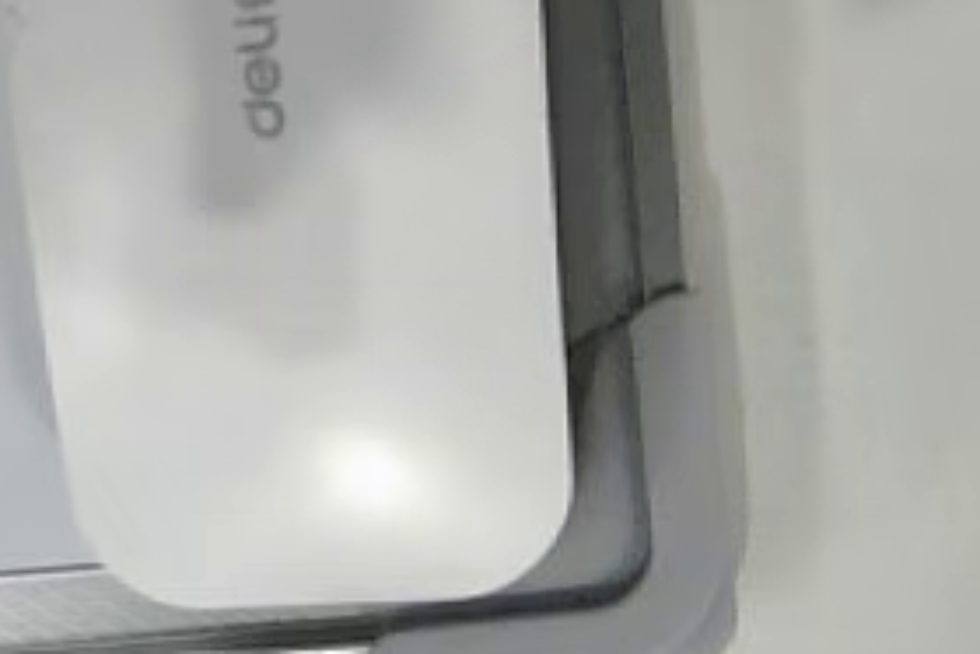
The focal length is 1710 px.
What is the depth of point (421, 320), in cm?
19.2
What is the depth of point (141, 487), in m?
0.203
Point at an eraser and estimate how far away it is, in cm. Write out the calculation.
Position in the image: (295, 159)
Endpoints: (26, 196), (546, 163)
Apparent size = sqrt((546 - 26)**2 + (196 - 163)**2) = 521 px
Actual size ~ 5.9 cm
Distance = focal length * actual size / apparent size = 1710 * 5.9 / 521 = 19.4 cm
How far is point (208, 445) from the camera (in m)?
0.200
